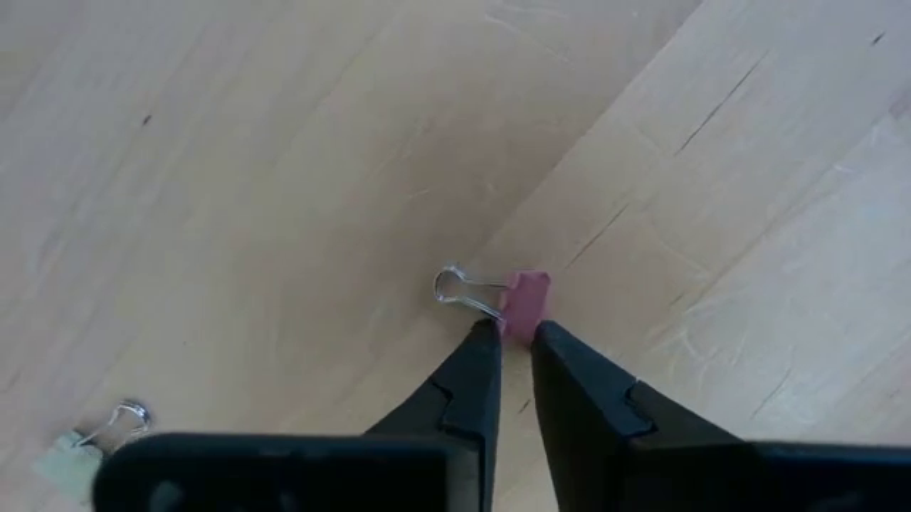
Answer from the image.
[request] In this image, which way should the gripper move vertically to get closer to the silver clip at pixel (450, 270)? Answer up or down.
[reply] up
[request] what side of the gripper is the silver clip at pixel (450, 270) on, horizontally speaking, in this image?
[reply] left
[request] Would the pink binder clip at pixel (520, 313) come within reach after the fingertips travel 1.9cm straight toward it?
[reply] yes
